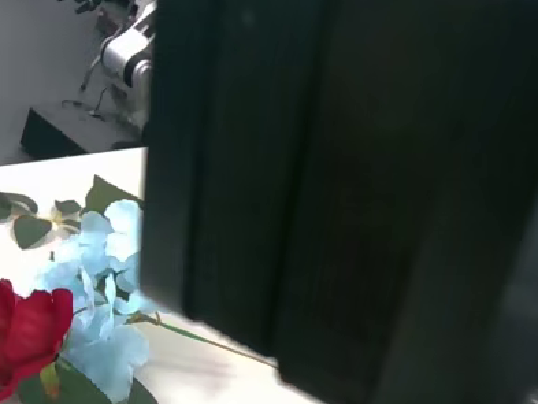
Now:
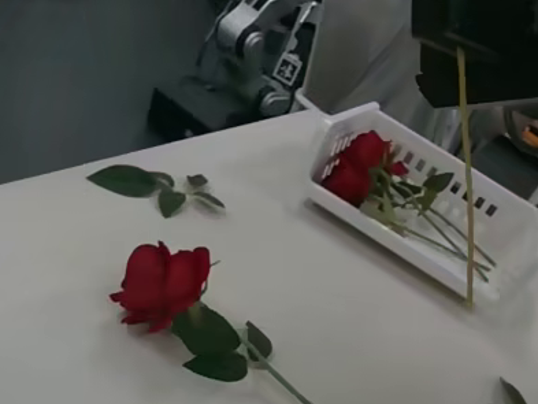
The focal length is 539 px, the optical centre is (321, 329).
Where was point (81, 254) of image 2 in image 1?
out of view
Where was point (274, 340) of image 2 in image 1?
[160, 403]
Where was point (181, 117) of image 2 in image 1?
[59, 141]
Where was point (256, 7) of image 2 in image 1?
[146, 34]
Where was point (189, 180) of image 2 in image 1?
[57, 205]
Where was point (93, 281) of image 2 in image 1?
out of view
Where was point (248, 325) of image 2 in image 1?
[127, 386]
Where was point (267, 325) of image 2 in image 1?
[152, 384]
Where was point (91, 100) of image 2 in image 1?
out of view
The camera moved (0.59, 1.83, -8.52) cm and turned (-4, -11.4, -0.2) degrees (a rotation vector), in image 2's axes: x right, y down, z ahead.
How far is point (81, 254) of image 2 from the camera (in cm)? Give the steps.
Match in image 1: out of view, so can't triangulate
Depth ≈ 51.8 cm
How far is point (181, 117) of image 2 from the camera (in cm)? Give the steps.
Match in image 1: (59, 141)
Lens distortion: small
With the camera's turn undone = (59, 141) rotated by (4, 11.4, 0.2) degrees = (177, 112)
Disparity in y = 112 − 117 = -5 px, too small to triangulate
Depth ≈ 232.0 cm
